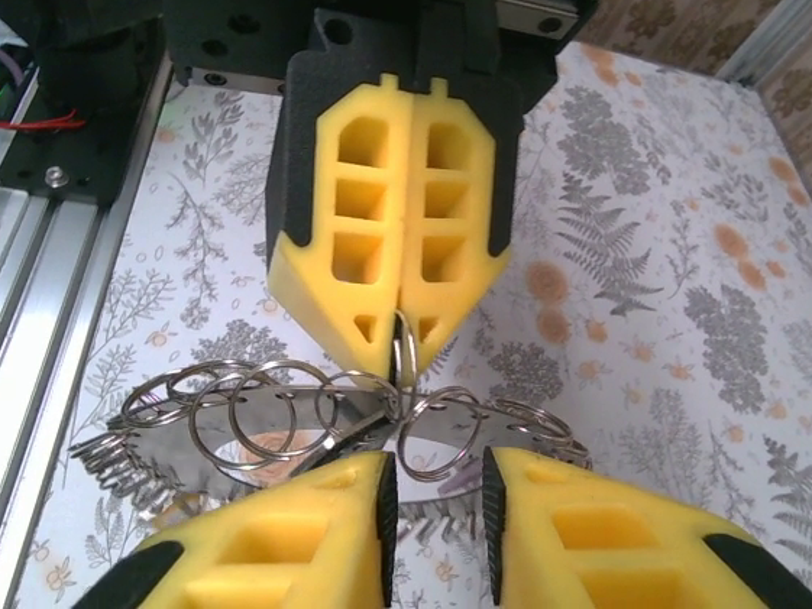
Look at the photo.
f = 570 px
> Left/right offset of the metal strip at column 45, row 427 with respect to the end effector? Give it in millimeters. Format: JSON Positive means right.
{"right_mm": -215}
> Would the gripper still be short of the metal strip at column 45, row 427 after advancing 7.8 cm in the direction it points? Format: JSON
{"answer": true}
